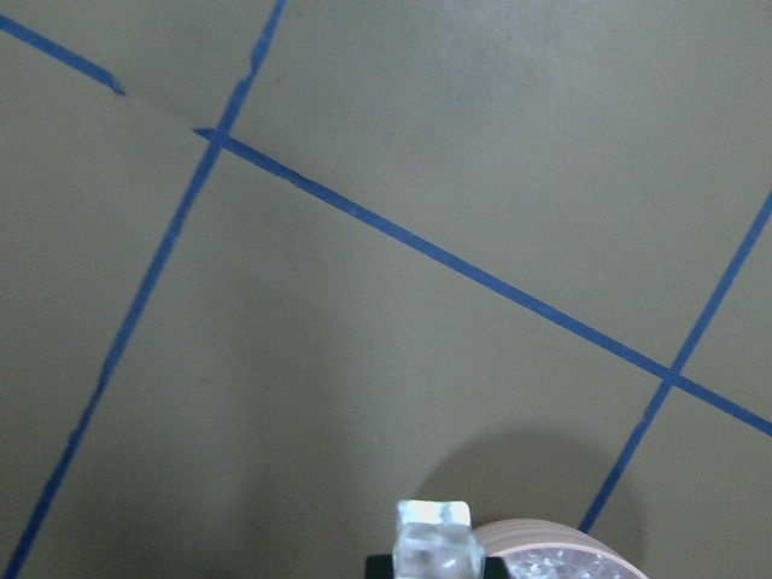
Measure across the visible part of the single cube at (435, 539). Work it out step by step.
Physical size ≈ 2.3 cm
Edges: (396, 539), (475, 539)
Apparent size = 475 − 396 = 79 px
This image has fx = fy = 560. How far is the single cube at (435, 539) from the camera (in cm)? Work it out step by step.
Depth = focal length × physical size / apparent size = 560 × 2.3 / 79 = 16.3 cm
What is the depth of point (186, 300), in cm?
42.5
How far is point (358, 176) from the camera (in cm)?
42.2
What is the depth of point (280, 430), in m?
0.442
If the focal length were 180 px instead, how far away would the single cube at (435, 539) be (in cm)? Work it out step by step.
Depth = focal length × physical size / apparent size = 180 × 2.3 / 79 = 5.2 cm
